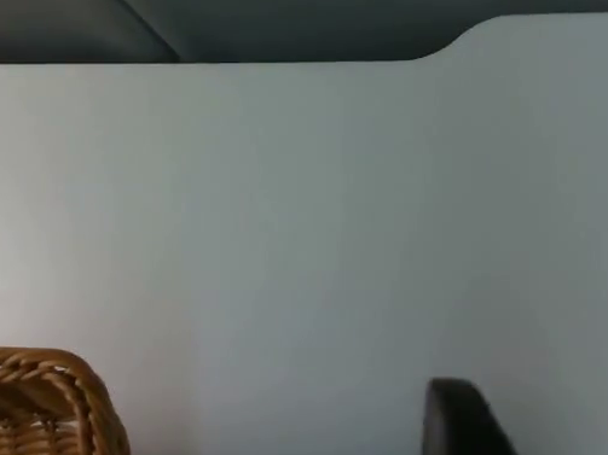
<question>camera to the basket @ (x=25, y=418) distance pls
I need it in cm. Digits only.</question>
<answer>43.6</answer>
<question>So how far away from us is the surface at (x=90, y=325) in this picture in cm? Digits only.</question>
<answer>50.7</answer>
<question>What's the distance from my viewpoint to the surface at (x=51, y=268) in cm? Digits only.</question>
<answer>52.8</answer>
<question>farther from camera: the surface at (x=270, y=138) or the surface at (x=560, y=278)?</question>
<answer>surface at (x=270, y=138)</answer>
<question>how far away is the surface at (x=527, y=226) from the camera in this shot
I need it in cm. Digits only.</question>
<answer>43.9</answer>
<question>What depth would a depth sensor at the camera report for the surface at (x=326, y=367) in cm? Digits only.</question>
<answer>45.3</answer>
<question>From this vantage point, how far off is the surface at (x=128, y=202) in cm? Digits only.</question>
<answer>52.2</answer>
